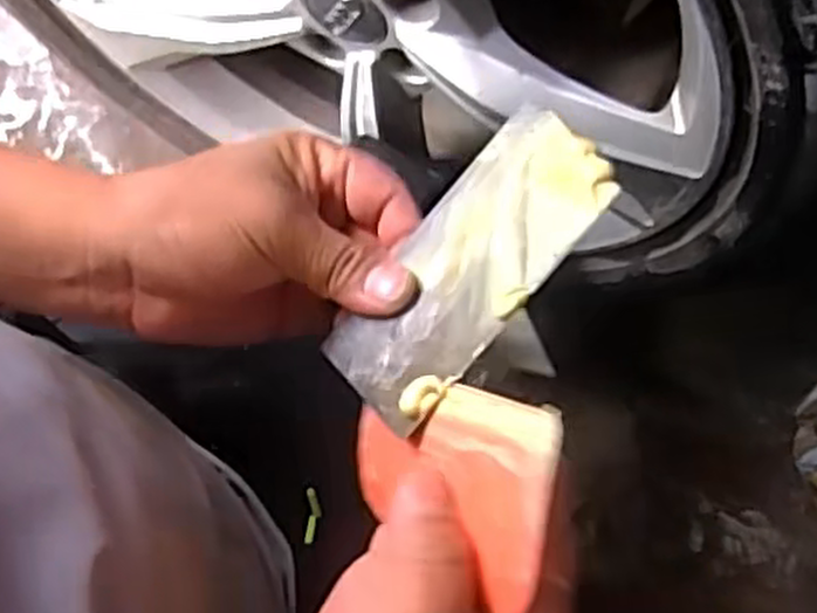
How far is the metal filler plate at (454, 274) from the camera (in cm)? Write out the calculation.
Edges: (583, 138), (361, 401)
Physical size ≈ 12.4 cm
Size in the image = √((583 − 361)² + (401 − 138)²) = 344 px
Focal length ≈ 920 px
Depth = focal length × physical size / size in the image = 920 × 12.4 / 344 = 33.2 cm
